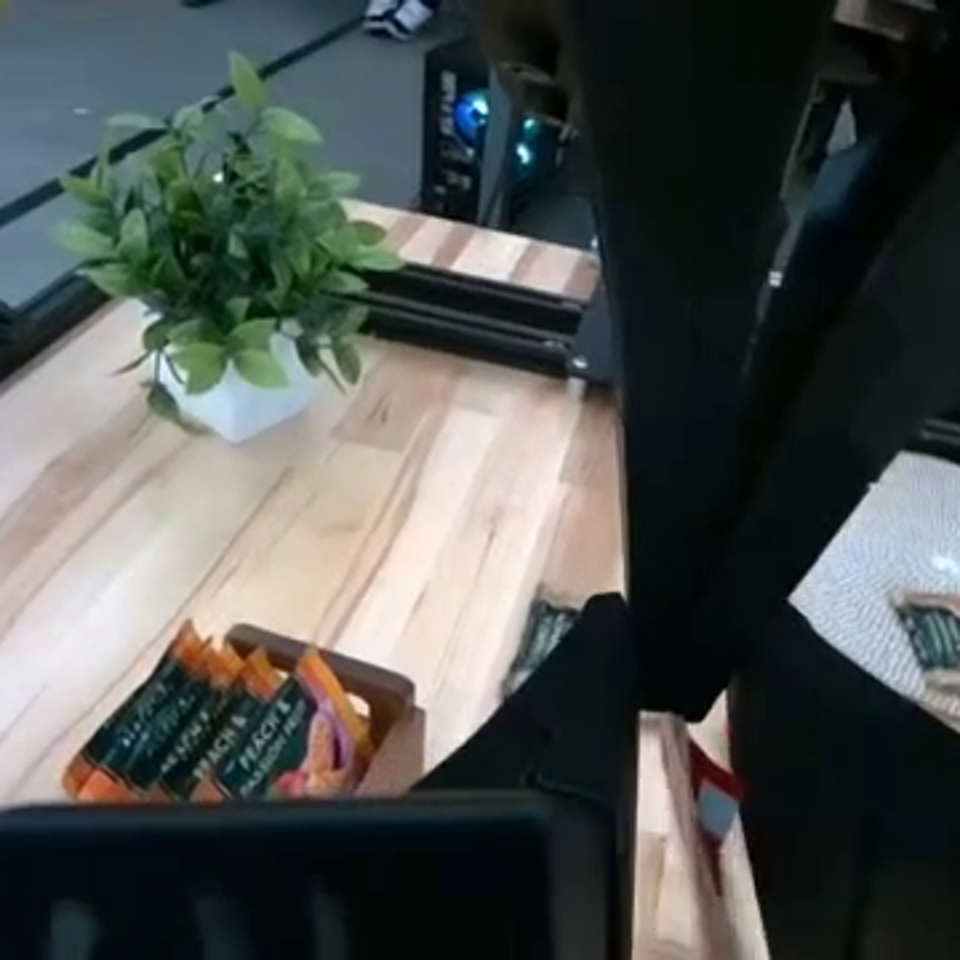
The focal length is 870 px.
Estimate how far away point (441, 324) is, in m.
0.568
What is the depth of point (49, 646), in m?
0.358
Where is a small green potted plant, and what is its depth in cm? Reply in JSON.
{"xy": [217, 236], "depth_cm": 41.2}
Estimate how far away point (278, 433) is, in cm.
48.4
